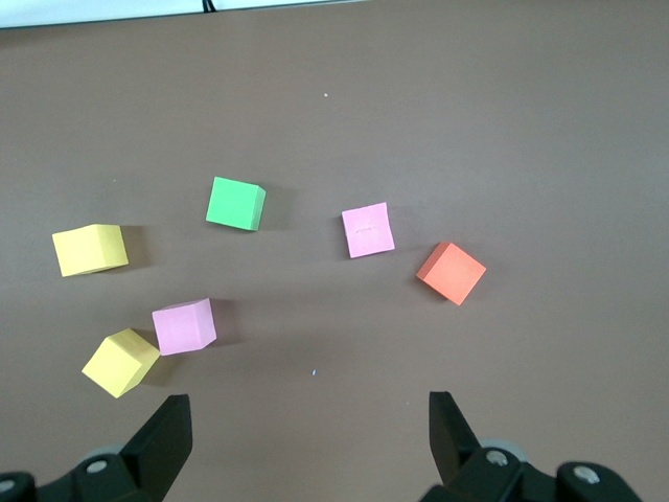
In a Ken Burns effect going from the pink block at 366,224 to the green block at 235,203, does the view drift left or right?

Left.

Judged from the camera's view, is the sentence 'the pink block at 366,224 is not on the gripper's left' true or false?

True.

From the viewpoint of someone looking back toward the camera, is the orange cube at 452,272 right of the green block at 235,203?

No.

